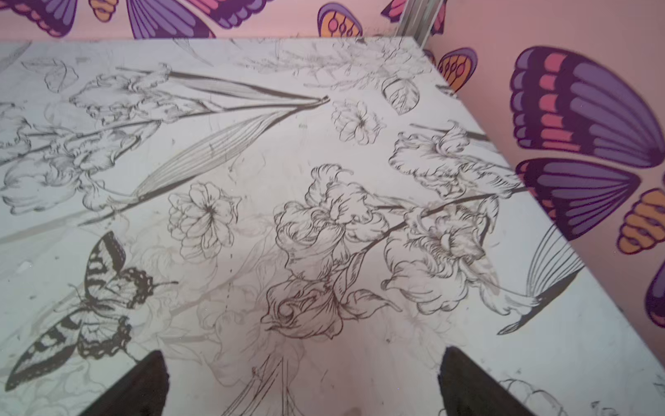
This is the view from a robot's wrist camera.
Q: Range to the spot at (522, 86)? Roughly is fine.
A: about 0.31 m
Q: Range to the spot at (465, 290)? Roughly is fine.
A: about 0.22 m
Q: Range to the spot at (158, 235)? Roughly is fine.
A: about 0.19 m
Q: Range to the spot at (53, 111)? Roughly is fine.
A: about 0.23 m
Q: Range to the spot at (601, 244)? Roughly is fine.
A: about 0.26 m
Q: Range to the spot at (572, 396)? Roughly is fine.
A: about 0.19 m
